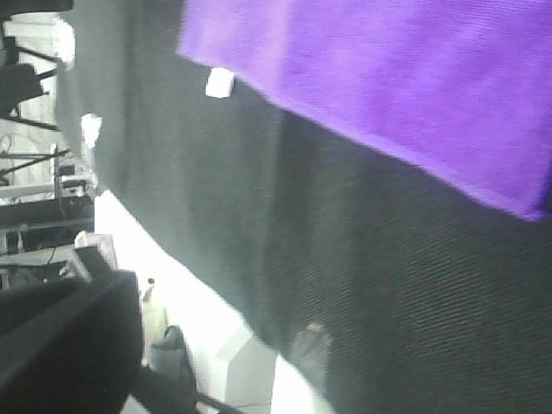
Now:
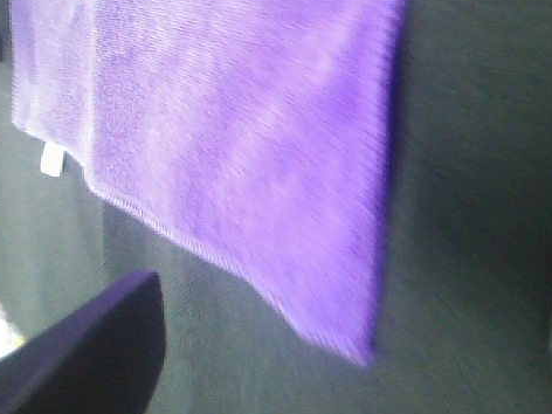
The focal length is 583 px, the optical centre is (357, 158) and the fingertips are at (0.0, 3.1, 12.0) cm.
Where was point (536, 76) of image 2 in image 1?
out of view
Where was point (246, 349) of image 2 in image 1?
[412, 225]
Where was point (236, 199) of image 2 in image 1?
[424, 101]
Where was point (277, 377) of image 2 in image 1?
[443, 244]
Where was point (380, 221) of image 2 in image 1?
out of view
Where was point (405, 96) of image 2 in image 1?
out of view
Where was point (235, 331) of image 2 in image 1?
[402, 213]
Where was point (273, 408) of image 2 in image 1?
[434, 270]
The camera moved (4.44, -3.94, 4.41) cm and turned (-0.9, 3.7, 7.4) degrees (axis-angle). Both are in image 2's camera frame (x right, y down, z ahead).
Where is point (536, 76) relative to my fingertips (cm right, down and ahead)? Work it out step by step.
In image 1: out of view, so can't triangulate
Depth by eye ≈ 10.1 cm
Right of the camera = (x - centre x) · depth / focal length = (536 - 357) · 10.1 / 583 = 3.1 cm
Down from the camera = (y - centre y) · depth / focal length = (76 - 158) · 10.1 / 583 = -1.4 cm
From the fingertips = (right, down, depth) - fingertips = (3.1, -1.4, 10.1) - (0.0, 3.1, 12.0) = (3.1, -4.5, -1.9) cm
Between the fingers? no
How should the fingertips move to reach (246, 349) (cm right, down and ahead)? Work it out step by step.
In image 1: (412, 225)
Lens distortion: small
With the camera's turn undone = (412, 225) rotated by (0.9, -3.7, -7.4) degrees = (382, 210)
Parallax in y = 210 - 349 = -139 px
Pixels from centre = 210 - 158 = 52 px
Depth = (focal length · move down - pixels from centre · move ahead) / parallax = (583 · (-3.94) - 52 · 4.41) / (-139) = (-2297.02 - 229.32) / (-139) = -2526.34 / (-139) = 18.2 cm
Right of the camera = (x - centre x) · depth / focal length = (246 - 357) · 18.2 / 583 = -3.5 cm
Down from the camera = (y - centre y) · depth / focal length = (349 - 158) · 18.2 / 583 = 6.0 cm
From the fingertips = (right, down, depth) - fingertips = (-3.5, 6.0, 18.2) - (0.0, 3.1, 12.0) = (-3.5, 2.9, 6.2) cm
Between the fingers? no
